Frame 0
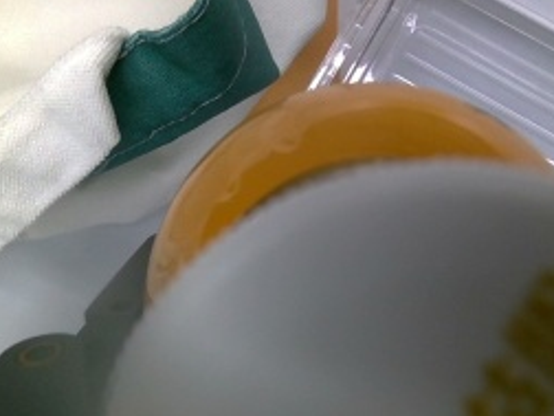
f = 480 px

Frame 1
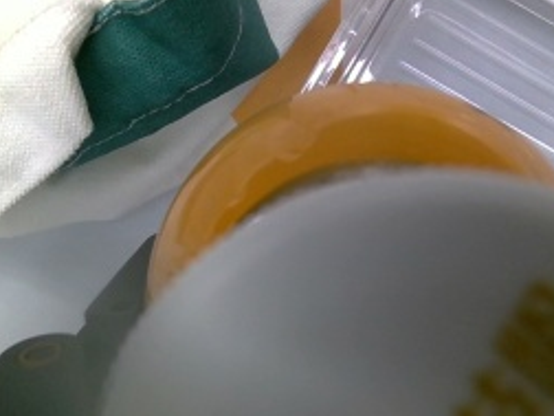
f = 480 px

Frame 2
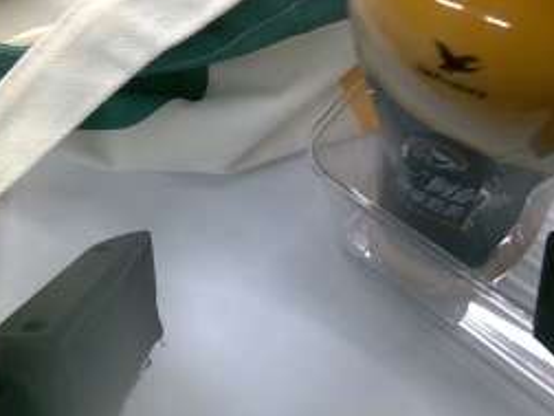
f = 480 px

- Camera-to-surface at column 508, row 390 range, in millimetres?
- 163 millimeters
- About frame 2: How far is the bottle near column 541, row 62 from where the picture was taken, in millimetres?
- 62 millimeters
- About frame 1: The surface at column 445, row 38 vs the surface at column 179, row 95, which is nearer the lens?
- the surface at column 179, row 95
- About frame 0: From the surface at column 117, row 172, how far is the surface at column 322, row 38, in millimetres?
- 87 millimeters
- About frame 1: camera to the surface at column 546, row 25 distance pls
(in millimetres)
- 182 millimeters
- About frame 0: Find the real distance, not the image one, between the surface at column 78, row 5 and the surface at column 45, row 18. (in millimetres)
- 17 millimeters
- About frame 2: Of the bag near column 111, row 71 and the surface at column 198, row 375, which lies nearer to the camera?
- the bag near column 111, row 71
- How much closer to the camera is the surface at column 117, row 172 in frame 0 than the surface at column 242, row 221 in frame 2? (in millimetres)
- 29 millimeters
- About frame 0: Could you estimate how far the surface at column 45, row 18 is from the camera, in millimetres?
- 229 millimeters
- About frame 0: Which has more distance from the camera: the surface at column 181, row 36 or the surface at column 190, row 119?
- the surface at column 190, row 119
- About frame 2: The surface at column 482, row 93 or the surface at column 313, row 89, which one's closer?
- the surface at column 482, row 93
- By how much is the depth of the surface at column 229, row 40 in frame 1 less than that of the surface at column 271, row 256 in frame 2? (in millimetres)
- 91 millimeters
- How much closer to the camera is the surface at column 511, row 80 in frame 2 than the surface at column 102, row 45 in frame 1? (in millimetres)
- 39 millimeters
